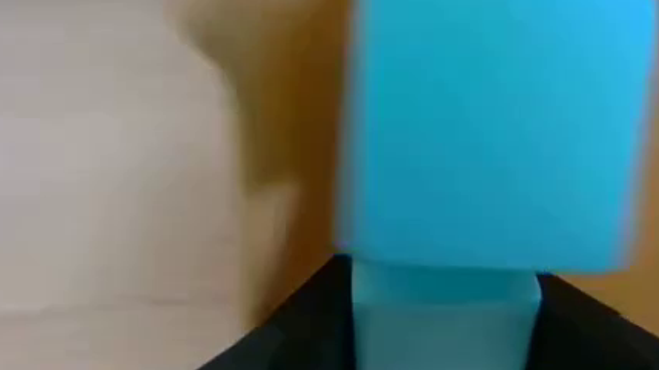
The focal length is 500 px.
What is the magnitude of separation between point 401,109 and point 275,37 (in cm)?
6.4

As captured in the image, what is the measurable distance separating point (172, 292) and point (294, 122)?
53 millimetres

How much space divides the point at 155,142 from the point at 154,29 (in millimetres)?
26

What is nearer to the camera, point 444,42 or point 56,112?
point 444,42

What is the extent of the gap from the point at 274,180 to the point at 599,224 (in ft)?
0.26

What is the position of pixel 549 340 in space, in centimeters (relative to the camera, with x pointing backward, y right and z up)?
(-7.3, 3.4, -2.4)

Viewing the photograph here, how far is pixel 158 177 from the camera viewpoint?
12.5 centimetres

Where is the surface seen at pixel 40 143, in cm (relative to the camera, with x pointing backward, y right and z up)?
(-12.5, -6.8, 1.0)

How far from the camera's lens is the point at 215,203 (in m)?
0.13

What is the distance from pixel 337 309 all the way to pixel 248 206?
0.175 feet

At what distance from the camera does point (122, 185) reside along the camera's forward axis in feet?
0.41

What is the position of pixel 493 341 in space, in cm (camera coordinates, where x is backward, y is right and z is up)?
(-7.9, 2.7, -2.6)

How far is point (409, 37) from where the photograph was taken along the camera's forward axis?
0.210ft

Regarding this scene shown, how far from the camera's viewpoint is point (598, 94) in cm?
6.2

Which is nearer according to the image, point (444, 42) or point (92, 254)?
point (444, 42)

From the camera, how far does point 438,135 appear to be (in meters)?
0.07

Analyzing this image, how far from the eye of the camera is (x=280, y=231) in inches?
4.97

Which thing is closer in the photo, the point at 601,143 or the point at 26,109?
the point at 601,143

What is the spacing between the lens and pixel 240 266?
12.7 centimetres

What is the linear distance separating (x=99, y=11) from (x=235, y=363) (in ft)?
0.31

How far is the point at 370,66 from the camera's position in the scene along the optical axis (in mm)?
66
